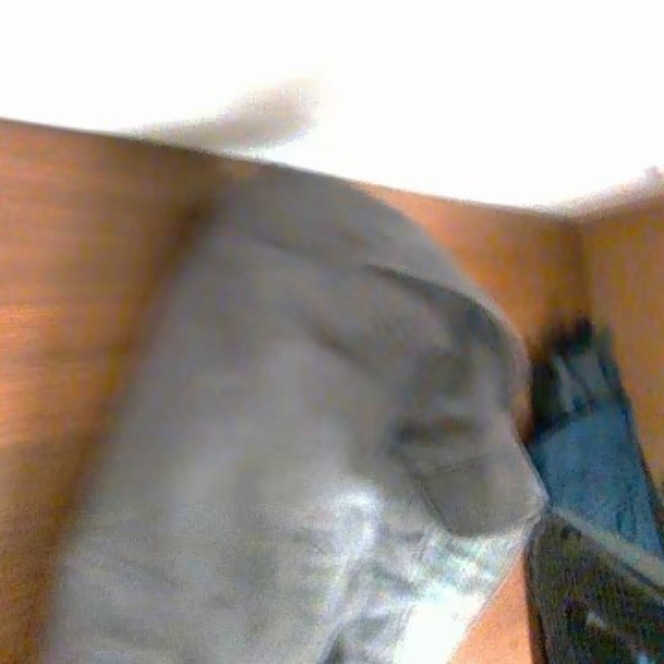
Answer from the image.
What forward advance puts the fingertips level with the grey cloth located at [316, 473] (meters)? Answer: 0.165 m
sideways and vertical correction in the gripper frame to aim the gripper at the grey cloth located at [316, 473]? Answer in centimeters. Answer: right: 3.5 cm; down: 12.0 cm
